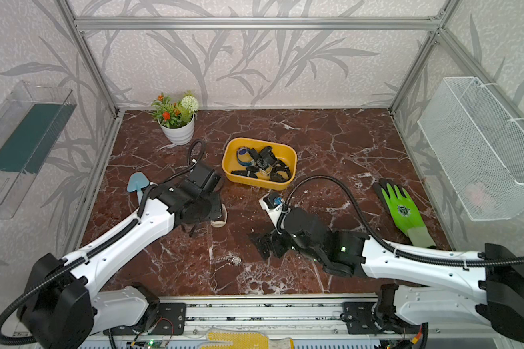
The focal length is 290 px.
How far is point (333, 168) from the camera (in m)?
1.052
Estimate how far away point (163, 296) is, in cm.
79.4
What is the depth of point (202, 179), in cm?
63.1
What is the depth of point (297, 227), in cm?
58.3
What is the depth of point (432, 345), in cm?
71.0
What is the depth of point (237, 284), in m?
0.809
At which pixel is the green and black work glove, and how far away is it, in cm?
(403, 210), 92.3 cm
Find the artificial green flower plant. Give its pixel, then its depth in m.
(171, 114), 1.004 m
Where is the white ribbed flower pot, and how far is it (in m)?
(182, 134), 1.064 m
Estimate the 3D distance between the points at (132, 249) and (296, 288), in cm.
50.9
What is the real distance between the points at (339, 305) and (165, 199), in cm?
56.5
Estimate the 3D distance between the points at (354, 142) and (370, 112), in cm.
19.6
